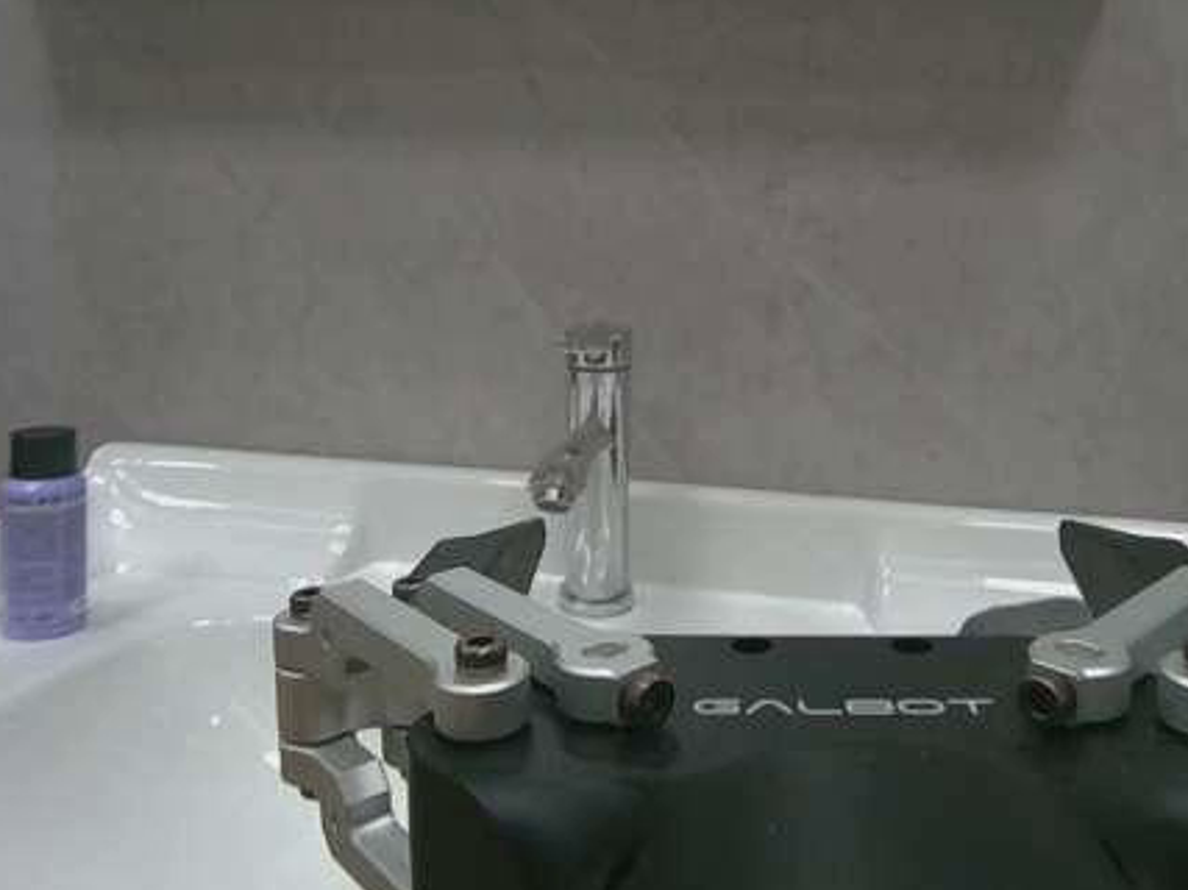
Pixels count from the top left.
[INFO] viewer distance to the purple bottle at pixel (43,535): 63.2 centimeters.
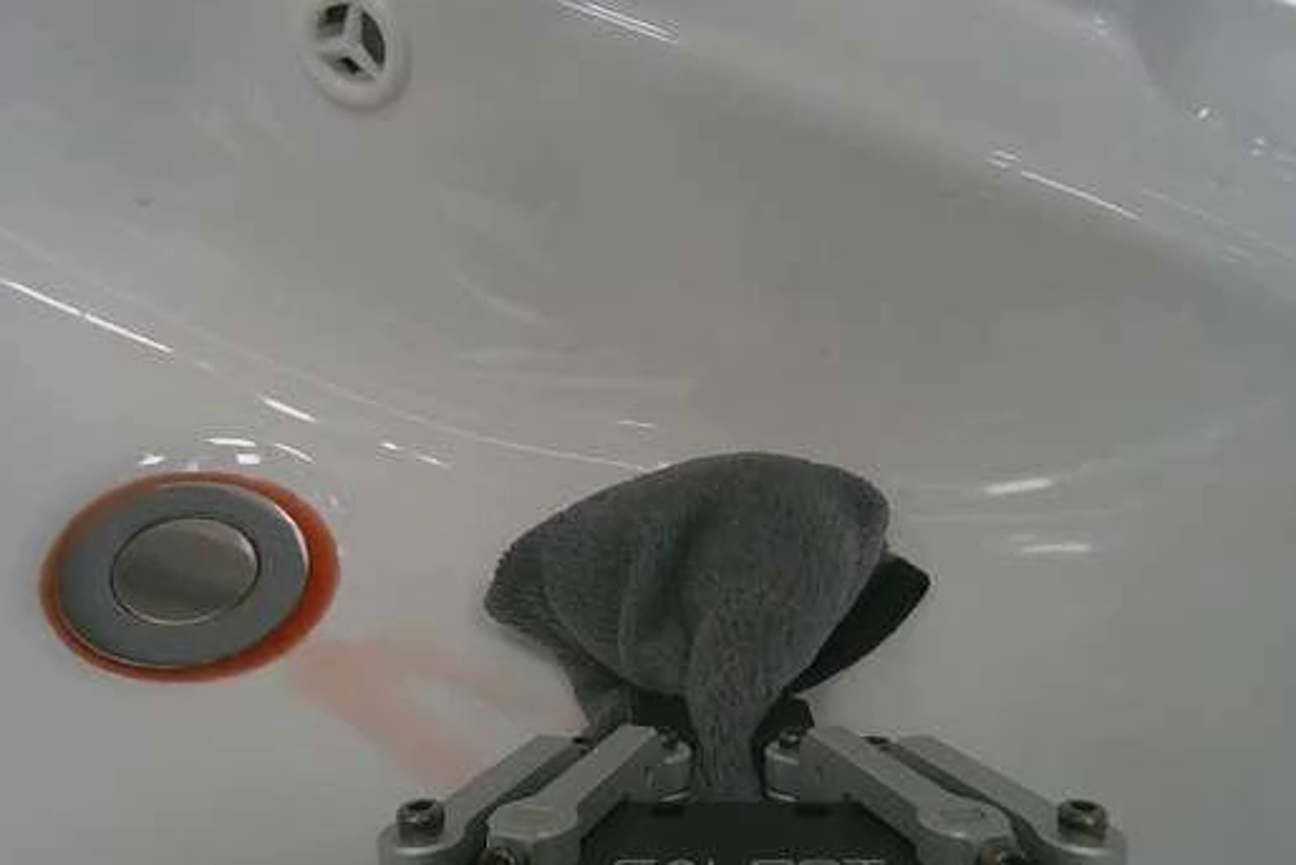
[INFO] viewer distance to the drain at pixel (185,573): 25.1 centimeters.
